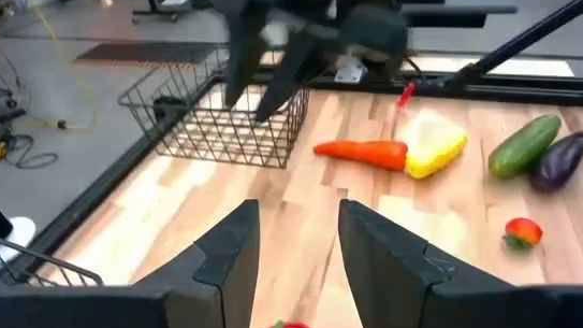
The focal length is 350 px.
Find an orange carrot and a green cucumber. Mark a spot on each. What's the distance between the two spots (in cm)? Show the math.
Orange carrot: at (383, 153), depth: about 51.3 cm
Green cucumber: at (524, 147), depth: about 47.4 cm
Difference across the image: about 18.2 cm
Depth difference = 51.3 - 47.4 = 3.9 cm
Total distance = sqrt(difference across the image^2 + depth difference^2) = sqrt(18.2^2 + 3.9^2) = 18.6 cm
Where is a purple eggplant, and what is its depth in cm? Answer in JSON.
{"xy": [555, 167], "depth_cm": 44.3}
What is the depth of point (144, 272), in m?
0.432
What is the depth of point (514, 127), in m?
0.567
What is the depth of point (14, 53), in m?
3.905
